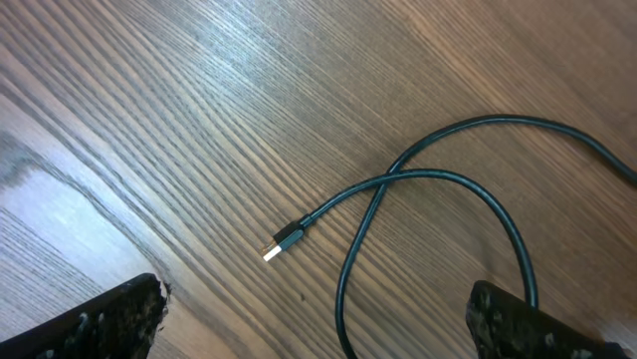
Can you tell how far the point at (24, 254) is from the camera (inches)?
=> 8.6
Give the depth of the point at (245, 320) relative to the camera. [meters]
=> 0.225
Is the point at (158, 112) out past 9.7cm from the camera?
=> Yes
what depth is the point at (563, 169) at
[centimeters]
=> 22.6
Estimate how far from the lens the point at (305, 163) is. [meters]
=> 0.220
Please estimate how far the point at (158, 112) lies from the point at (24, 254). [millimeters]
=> 134
